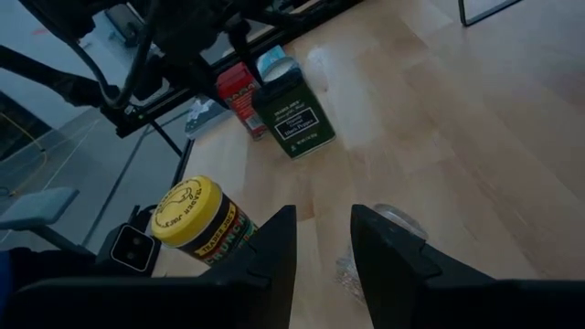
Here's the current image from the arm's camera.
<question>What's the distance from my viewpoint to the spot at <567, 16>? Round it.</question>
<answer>28 cm</answer>
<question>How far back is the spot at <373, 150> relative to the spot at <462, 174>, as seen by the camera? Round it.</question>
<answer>6 cm</answer>
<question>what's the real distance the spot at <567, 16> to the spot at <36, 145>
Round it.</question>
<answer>549 cm</answer>
